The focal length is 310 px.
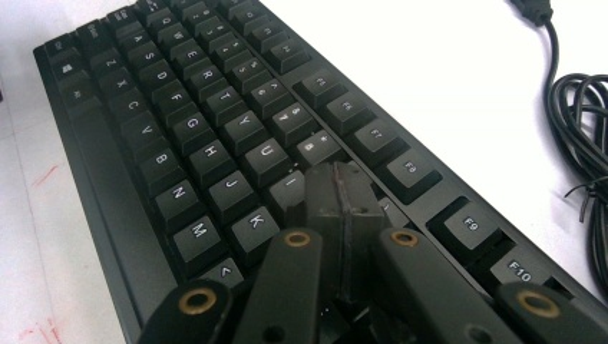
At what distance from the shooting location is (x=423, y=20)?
0.628 ft

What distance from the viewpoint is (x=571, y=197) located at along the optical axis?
0.130 meters

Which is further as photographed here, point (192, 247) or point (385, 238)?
point (192, 247)

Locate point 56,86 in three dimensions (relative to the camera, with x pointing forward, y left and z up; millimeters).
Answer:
(162, 129, 45)

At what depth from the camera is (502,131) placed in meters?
0.149

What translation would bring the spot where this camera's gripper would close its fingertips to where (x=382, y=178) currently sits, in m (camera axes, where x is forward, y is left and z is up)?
(0.007, -0.021, 0.006)

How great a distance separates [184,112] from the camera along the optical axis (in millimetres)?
140

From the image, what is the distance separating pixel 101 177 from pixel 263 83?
81 mm

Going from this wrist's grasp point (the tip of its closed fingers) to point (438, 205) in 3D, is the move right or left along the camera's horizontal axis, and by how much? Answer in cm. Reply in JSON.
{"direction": "right", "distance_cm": 3.9}

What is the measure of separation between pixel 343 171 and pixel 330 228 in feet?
0.077

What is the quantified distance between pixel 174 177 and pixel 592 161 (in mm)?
171

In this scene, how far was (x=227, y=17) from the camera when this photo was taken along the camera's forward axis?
178mm

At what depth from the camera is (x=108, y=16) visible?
183 millimetres

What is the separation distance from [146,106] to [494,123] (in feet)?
0.548

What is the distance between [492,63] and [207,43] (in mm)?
156

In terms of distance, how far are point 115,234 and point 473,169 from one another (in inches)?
5.96

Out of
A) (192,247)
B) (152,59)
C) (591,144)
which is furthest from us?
(152,59)

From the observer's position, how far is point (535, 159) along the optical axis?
0.460 feet

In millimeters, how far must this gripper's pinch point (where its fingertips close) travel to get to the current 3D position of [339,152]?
20

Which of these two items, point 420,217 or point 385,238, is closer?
point 385,238

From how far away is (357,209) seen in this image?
0.077 metres

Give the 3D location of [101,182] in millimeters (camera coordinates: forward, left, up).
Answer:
(128, 83, -4)

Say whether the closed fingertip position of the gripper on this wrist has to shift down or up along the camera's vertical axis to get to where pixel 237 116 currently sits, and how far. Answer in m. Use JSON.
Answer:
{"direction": "up", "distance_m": 0.033}

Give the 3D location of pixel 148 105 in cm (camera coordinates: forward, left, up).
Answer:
(14.8, 7.4, 3.2)

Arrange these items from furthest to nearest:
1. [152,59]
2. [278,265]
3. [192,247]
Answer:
[152,59]
[192,247]
[278,265]

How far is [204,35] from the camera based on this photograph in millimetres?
165
